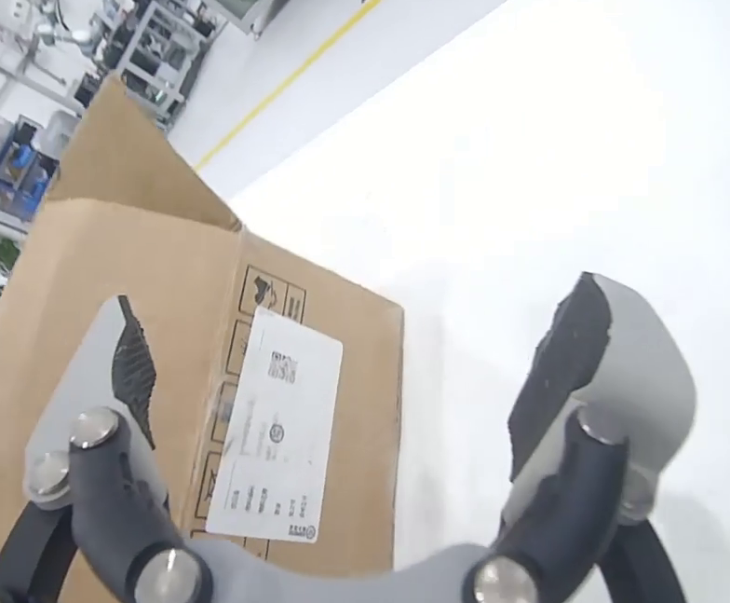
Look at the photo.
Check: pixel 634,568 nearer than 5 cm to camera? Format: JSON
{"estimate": false}
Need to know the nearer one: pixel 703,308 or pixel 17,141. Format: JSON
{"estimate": "pixel 703,308"}
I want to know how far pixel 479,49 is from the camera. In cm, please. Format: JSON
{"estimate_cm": 42}
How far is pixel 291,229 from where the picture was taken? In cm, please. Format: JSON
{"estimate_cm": 59}
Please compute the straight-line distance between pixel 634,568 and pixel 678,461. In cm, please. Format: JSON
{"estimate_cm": 17}
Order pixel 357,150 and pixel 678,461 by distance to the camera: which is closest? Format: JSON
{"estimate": "pixel 678,461"}
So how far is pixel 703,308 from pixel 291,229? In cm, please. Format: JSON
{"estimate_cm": 47}
